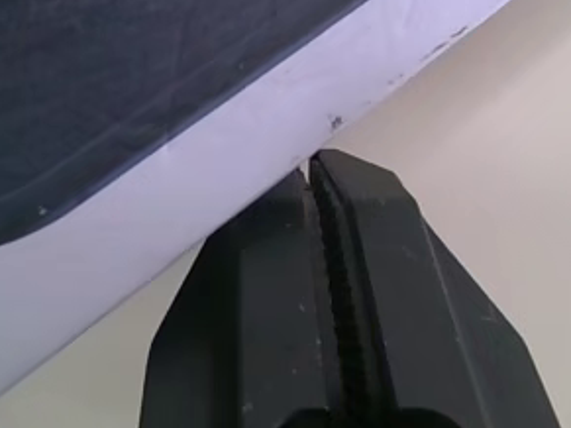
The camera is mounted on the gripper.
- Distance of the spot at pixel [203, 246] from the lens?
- 8 cm.
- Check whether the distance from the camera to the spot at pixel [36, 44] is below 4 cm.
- No.
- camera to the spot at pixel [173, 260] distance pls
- 8 cm.
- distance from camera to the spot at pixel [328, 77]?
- 8 cm.
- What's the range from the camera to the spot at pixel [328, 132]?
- 8 cm.
